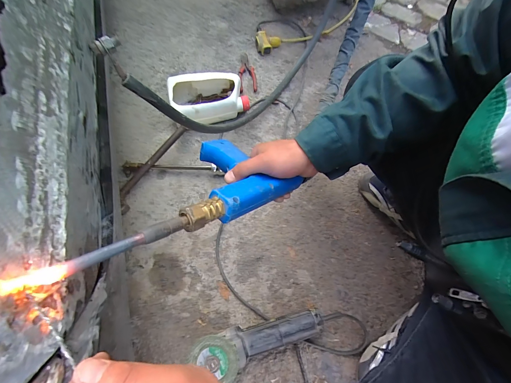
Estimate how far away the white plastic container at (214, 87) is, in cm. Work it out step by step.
Edge pixels: (169, 103), (248, 98)
True size parallel to the image plane: about 24.8 cm
Size in pixels = sqrt((248 - 169)^2 + (103 - 98)^2) = 79 px
Focal length: about 240 px
Depth = focal length * true size / size in pixels = 240 * 24.8 / 79 = 75.3 cm
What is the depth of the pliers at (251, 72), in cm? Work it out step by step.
Edge pixels: (244, 53), (240, 95)
True size parallel to the image plane: about 14.8 cm
Size in pixels = sqrt((244 - 240)^2 + (95 - 53)^2) = 42 px
Depth = focal length * true size / size in pixels = 240 * 14.8 / 42 = 84.6 cm
